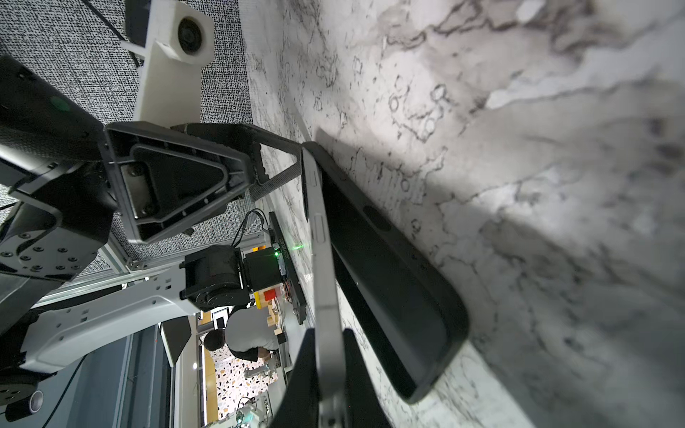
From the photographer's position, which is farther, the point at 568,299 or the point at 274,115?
the point at 274,115

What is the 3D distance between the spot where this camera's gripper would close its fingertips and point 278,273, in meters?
0.33

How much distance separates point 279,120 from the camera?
28.1cm

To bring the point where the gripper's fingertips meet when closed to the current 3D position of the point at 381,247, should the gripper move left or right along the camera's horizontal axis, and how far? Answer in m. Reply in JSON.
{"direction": "right", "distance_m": 0.022}

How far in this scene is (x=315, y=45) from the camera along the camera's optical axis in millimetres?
151

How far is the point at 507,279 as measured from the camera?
6.7cm

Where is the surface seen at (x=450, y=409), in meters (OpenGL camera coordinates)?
(0.049, -0.080, -0.100)

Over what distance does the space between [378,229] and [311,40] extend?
0.412 feet

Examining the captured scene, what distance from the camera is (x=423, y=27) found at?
0.249 feet

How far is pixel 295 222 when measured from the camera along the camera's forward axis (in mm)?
315

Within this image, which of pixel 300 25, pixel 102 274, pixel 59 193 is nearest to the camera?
pixel 300 25

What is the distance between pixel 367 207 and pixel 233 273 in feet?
1.03

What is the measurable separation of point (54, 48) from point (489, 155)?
63.9cm

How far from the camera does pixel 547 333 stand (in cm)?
6.0

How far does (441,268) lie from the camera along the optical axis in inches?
3.51

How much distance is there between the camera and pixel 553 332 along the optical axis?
59 mm

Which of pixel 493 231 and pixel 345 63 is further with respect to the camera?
pixel 345 63

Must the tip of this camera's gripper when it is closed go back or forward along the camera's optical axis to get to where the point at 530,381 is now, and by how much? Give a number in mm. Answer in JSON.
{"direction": "back", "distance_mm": 28}

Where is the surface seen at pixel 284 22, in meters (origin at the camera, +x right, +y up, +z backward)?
(-0.040, 0.142, -0.198)

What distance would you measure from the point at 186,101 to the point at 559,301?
23.1 centimetres

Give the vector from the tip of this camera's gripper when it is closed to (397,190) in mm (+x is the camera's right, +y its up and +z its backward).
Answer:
(29, 57, -10)

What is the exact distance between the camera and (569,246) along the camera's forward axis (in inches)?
2.07

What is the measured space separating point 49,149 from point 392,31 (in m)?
0.24

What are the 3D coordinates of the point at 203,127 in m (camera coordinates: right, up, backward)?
(-0.100, 0.056, -0.184)

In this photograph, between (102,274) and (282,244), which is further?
(102,274)

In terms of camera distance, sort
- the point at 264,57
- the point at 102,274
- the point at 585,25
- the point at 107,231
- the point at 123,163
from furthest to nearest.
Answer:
the point at 102,274 > the point at 264,57 > the point at 107,231 > the point at 123,163 > the point at 585,25
